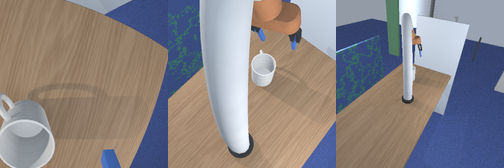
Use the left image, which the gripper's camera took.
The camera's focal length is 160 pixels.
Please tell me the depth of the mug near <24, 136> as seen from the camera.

Maybe 30.3 centimetres.

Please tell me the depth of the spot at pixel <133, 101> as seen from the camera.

Maybe 38.1 centimetres.

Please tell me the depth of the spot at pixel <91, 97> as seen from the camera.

Maybe 34.4 centimetres.

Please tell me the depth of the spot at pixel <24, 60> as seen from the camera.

Maybe 28.9 centimetres.

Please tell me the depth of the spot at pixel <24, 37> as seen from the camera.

Maybe 28.3 centimetres.

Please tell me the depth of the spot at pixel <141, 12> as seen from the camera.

Maybe 136.3 centimetres.

